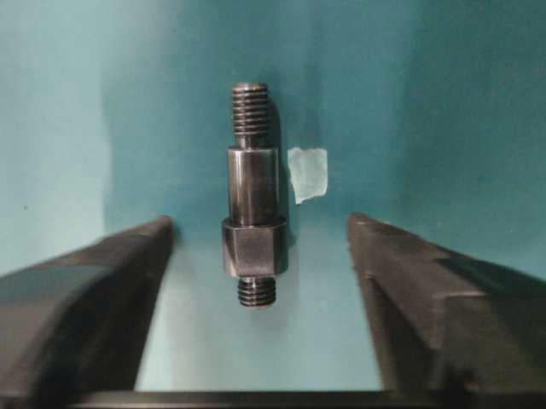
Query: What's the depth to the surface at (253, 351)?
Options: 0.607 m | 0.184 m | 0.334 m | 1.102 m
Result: 0.184 m
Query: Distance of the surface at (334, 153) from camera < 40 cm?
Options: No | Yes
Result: Yes
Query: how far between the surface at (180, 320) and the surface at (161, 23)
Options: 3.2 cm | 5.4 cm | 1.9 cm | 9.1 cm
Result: 9.1 cm
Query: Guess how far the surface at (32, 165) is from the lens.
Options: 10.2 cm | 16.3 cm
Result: 16.3 cm
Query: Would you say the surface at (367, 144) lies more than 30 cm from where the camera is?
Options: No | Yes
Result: No
